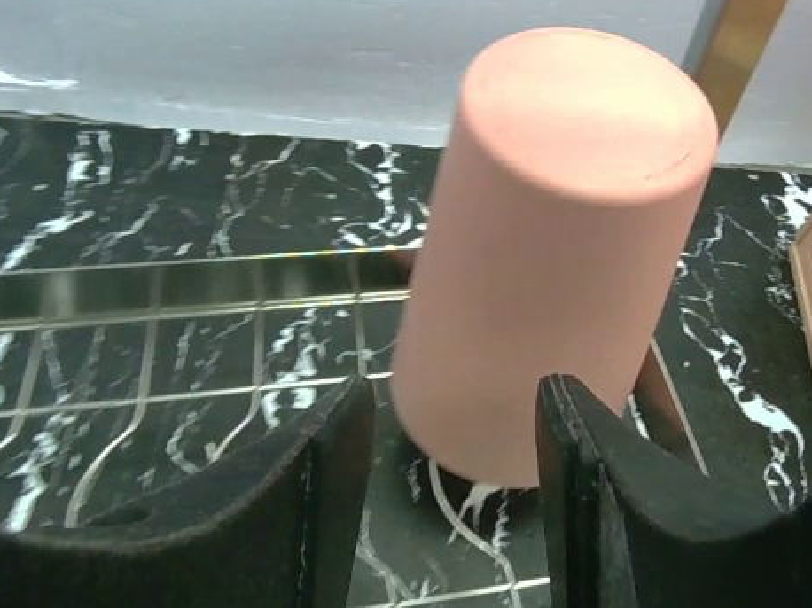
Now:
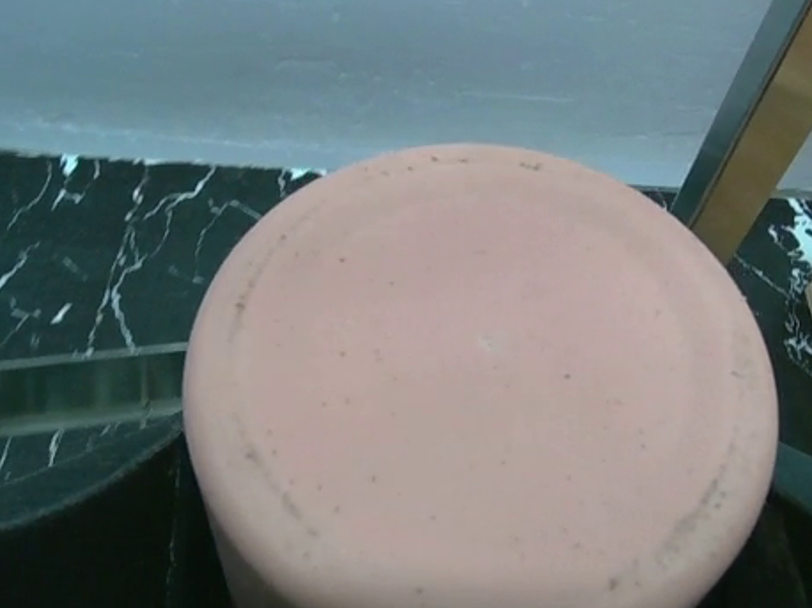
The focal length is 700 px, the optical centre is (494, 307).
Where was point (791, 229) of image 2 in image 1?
[781, 198]
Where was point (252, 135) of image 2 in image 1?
[326, 113]
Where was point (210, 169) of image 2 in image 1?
[292, 140]
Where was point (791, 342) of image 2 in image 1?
[772, 290]
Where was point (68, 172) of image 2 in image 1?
[181, 142]
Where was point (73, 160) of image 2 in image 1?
[185, 132]
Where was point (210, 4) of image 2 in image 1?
[298, 6]
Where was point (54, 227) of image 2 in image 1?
[174, 184]
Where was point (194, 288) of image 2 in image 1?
[282, 232]
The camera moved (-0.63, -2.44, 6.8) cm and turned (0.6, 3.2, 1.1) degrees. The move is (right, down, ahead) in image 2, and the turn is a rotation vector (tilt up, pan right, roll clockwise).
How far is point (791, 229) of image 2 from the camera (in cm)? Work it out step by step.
In image 1: (781, 198)
Lens distortion: small
With the camera's turn undone = (781, 198) rotated by (-0.6, -3.2, -1.1) degrees = (734, 203)
Shift in x = 734 - 791 = -57 px
Pixels from centre = 734 - 494 = 240 px
Depth = (focal length × move right - pixels from centre × move ahead) / shift = (700 × (-0.63) - 240 × 6.8) / (-57) = (-441 - 1632) / (-57) = -2073 / (-57) = 36.4 cm
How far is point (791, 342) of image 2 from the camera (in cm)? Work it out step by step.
In image 1: (772, 290)
Lens distortion: small
With the camera's turn undone = (772, 290) rotated by (-0.6, -3.2, -1.1) degrees = (727, 293)
Shift in x = 727 - 791 = -64 px
Pixels from centre = 727 - 494 = 233 px
Depth = (focal length × move right - pixels from centre × move ahead) / shift = (700 × (-0.63) - 233 × 6.8) / (-64) = (-441 - 1584.4) / (-64) = -2025.4 / (-64) = 31.6 cm
